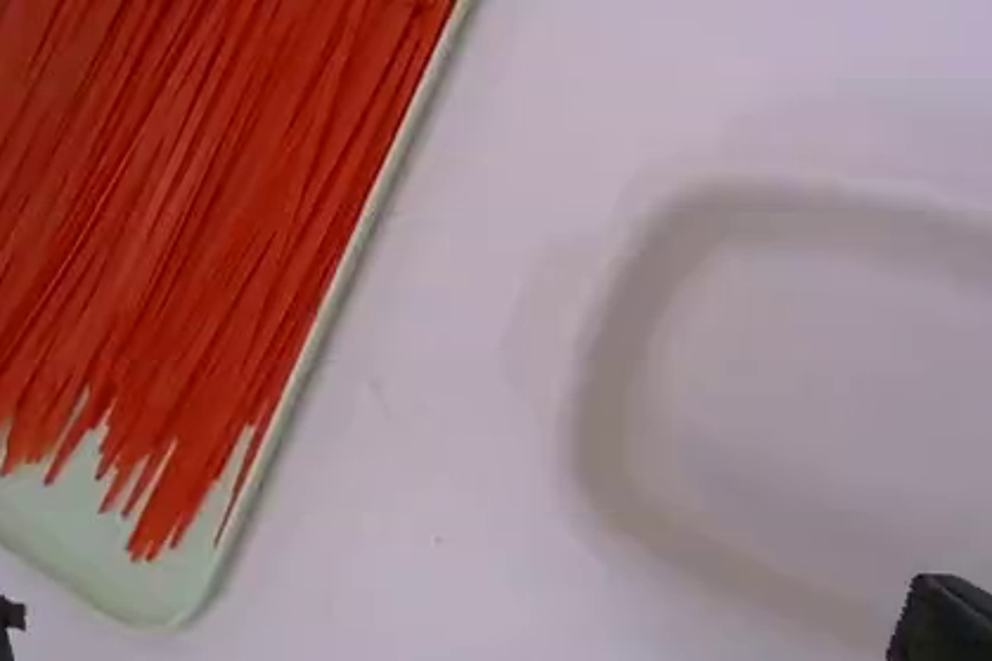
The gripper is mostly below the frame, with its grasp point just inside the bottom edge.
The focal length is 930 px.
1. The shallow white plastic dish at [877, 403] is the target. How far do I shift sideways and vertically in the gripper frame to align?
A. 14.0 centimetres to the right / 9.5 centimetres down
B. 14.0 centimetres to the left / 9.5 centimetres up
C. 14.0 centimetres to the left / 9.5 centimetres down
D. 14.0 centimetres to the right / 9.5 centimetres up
A.
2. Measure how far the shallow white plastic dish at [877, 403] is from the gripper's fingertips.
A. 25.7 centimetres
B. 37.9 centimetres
A.
